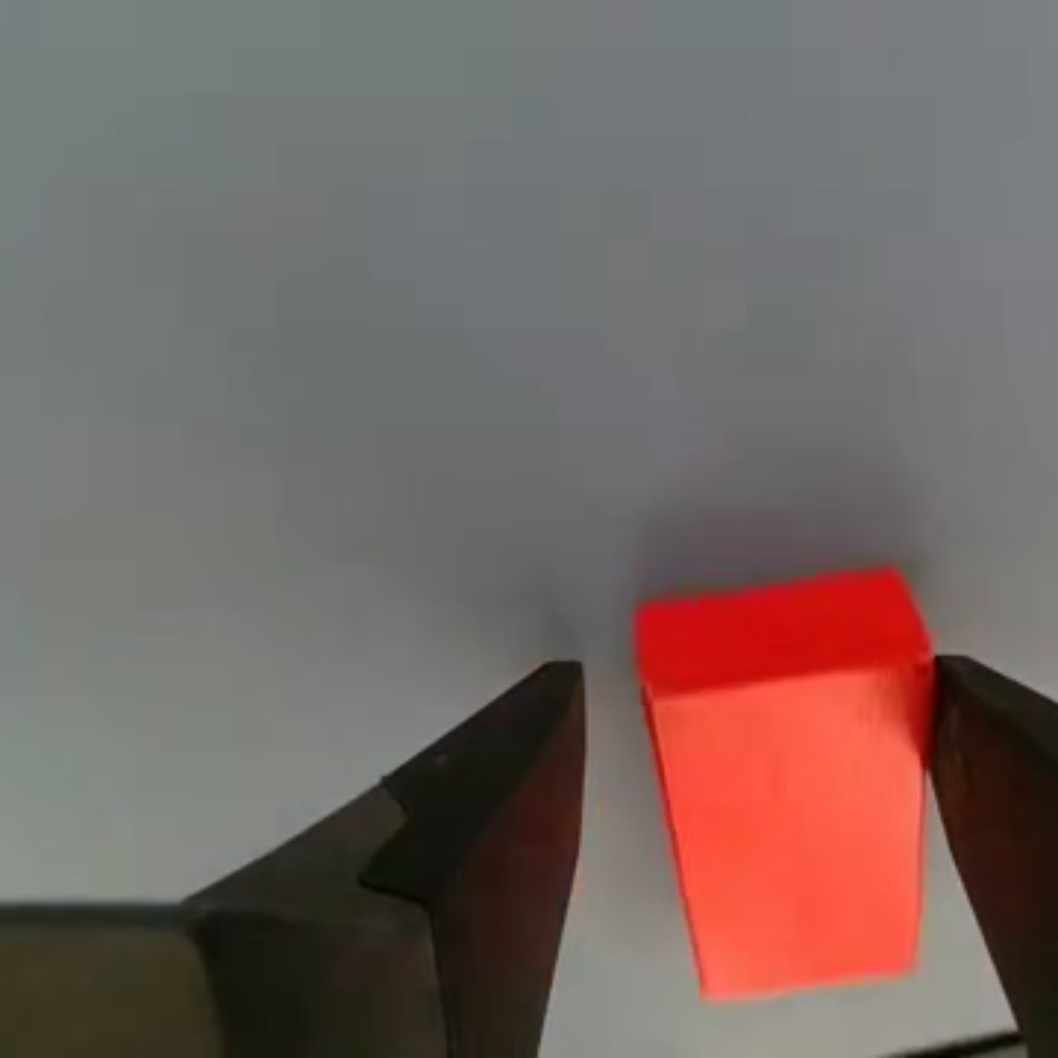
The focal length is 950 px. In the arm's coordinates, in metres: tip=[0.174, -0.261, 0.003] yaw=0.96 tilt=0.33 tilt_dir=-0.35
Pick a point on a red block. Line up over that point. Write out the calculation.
Red block: at (783, 780)
Where the gripper would land: (747, 703)
Offset right in the picture ≈ 0.003 m
Offset up in the picture ≈ -0.004 m
Picture right, in the arm's axes = (cos(yaw), sin(yaw)) = (cos(0.96), sin(0.96)) = (0.574, 0.819)
Picture up, in the arm's axes = (-sin(yaw), cos(yaw)) = (-0.819, 0.574)
Move = offset right × picture right + offset up × picture up = 0.003 × (0.574, 0.819) + (-0.004) × (-0.819, 0.574) = (0.005, 0.000) m
New position = tip + move = (0.174, -0.261) + (0.005, 0.000) = (0.179, -0.261) m
Length of the move = √(0.005² + 0.000²) = 0.005 m
Lined up to begin with (within 0.02 m)? 0.005 < 0.02, so yes
